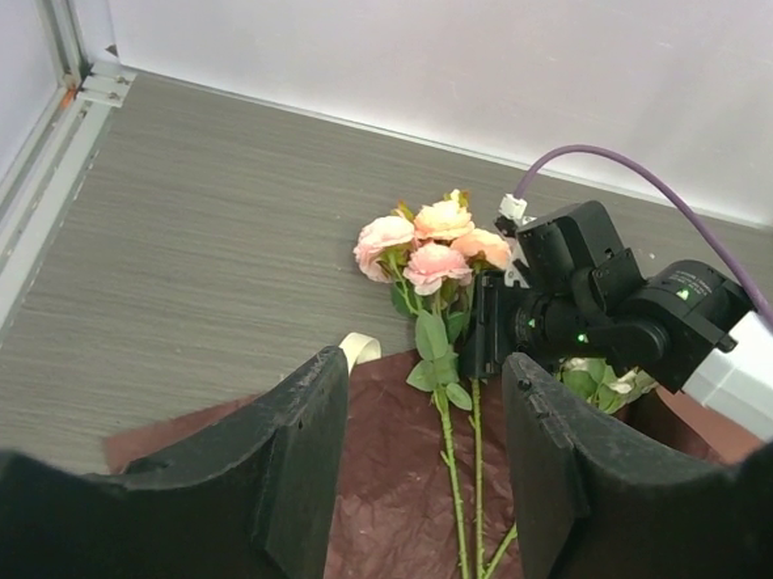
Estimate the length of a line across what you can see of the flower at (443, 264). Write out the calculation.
Physical size ~ 6.5 cm
Endpoints: (405, 276), (464, 258)
Size in pixels = sqrt((464 - 405)**2 + (276 - 258)**2) = 62 px
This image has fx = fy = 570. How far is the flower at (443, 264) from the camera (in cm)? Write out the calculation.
Distance from the camera = focal length * physical size / size in pixels = 570 * 6.5 / 62 = 59.8 cm
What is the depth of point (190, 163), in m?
0.646
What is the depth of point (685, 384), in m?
0.374
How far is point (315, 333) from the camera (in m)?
0.582
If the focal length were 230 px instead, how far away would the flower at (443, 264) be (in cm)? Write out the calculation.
Distance from the camera = focal length * physical size / size in pixels = 230 * 6.5 / 62 = 24.1 cm
